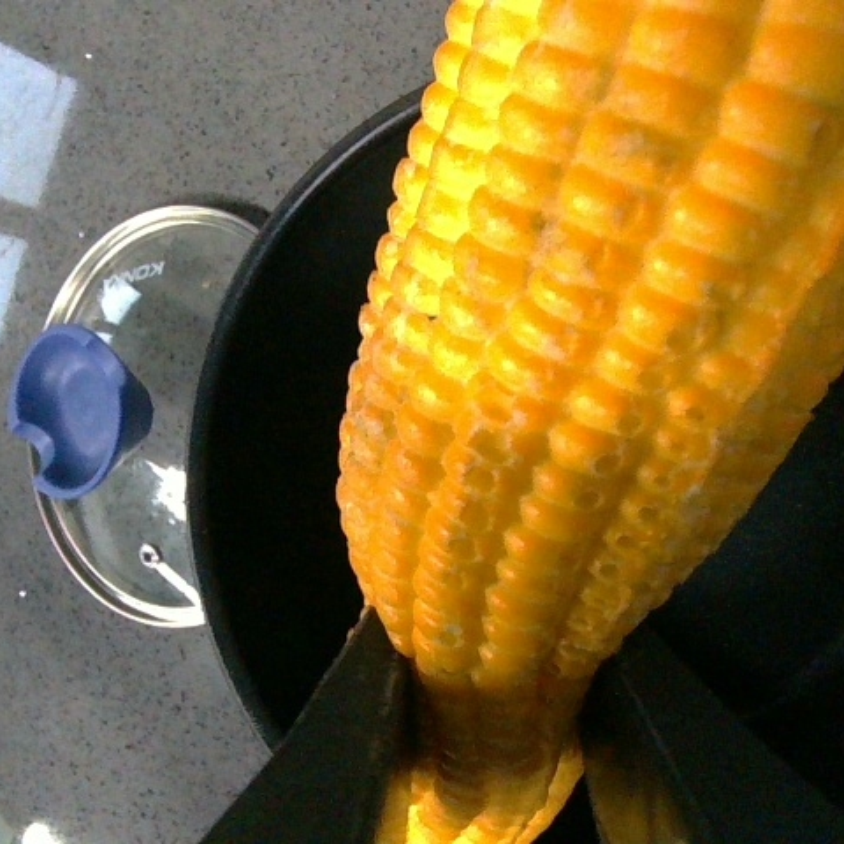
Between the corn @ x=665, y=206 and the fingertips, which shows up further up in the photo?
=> The corn @ x=665, y=206 is further up in the photo.
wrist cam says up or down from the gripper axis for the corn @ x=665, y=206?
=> Nudge it up.
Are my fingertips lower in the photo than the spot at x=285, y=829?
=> No.
